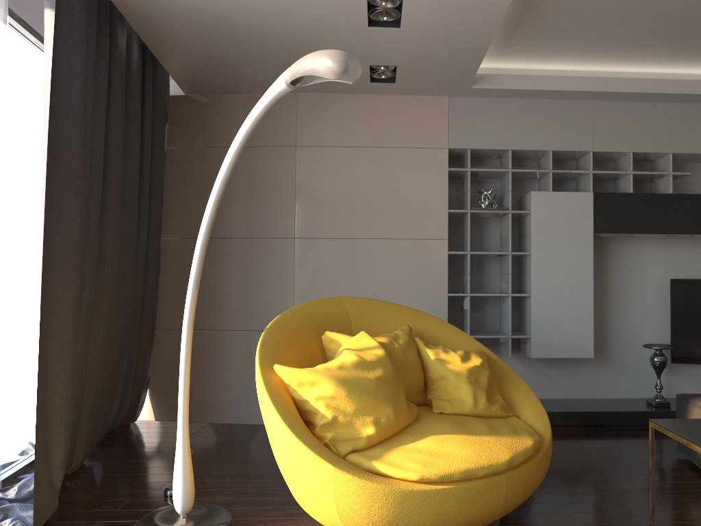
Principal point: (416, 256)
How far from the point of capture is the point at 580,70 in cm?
458

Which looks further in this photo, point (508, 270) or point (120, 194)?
point (508, 270)

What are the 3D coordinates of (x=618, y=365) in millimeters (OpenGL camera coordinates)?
(1686, -906, -5035)

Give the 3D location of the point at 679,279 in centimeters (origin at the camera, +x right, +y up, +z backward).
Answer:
(216, -18, -495)

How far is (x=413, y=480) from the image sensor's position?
7.37ft

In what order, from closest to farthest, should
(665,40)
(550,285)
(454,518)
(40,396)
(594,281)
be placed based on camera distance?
1. (454,518)
2. (40,396)
3. (665,40)
4. (550,285)
5. (594,281)

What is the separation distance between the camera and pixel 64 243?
9.37 ft

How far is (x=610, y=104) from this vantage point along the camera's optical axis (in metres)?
4.71

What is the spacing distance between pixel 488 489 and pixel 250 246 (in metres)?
2.84

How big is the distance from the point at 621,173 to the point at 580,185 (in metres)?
0.34

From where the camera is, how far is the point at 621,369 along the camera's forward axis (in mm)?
5036

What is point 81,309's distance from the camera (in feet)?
10.5

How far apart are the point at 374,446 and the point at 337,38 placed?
2.33m

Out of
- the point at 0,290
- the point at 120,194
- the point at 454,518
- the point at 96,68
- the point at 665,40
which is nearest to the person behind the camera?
the point at 454,518

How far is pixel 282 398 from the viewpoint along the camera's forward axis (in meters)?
2.40

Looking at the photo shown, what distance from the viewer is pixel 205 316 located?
180 inches

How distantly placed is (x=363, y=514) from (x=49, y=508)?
5.00ft

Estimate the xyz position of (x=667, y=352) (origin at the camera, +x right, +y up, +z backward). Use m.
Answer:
(2.11, -0.80, -5.07)

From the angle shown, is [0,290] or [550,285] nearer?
[0,290]

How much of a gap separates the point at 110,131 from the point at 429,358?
7.36ft

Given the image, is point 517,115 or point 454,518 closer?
point 454,518

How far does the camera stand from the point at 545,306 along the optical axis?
4623mm

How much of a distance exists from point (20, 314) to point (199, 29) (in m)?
1.88
